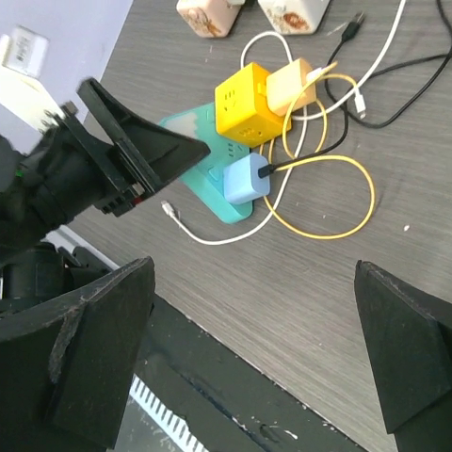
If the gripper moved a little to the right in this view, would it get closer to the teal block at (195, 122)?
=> no
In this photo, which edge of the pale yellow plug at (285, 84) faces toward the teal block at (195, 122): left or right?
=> left
